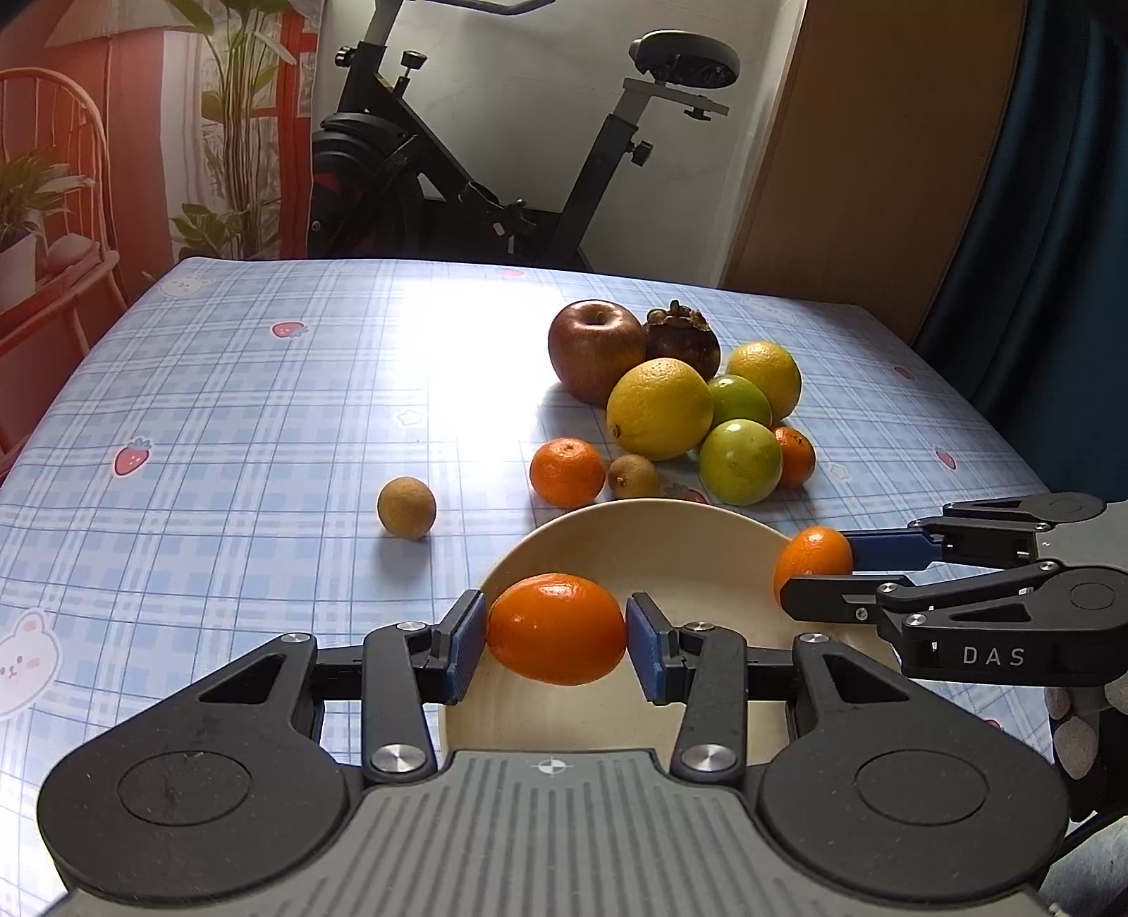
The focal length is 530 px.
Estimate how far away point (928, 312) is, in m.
0.615
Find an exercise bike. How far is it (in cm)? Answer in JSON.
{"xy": [452, 168], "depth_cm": 94.6}
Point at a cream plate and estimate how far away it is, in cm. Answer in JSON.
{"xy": [655, 543], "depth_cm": 23.8}
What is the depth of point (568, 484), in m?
0.250
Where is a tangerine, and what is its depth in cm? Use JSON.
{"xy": [556, 627], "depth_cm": 13.6}
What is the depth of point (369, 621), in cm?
20.2
